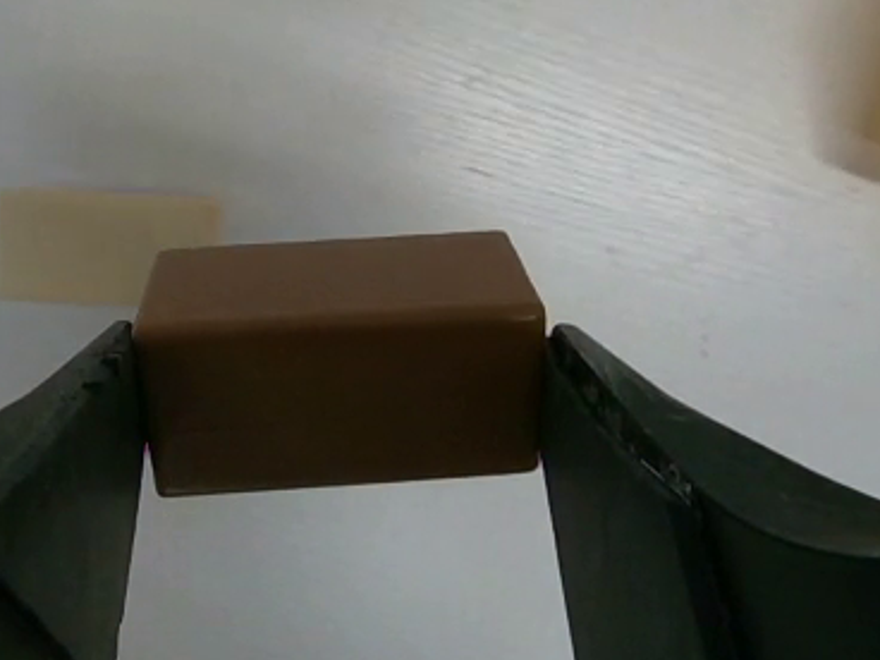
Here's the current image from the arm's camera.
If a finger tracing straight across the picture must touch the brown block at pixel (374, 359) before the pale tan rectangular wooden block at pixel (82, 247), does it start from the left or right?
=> right
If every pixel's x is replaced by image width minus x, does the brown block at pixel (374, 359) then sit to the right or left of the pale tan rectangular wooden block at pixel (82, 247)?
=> left
